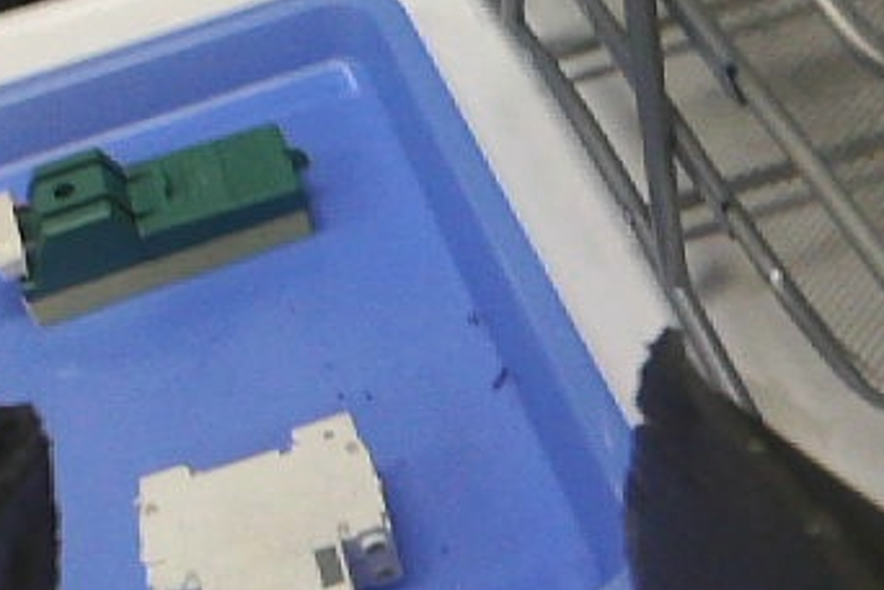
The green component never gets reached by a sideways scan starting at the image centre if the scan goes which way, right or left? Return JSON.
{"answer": "right"}
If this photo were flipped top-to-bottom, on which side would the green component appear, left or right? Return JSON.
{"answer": "left"}
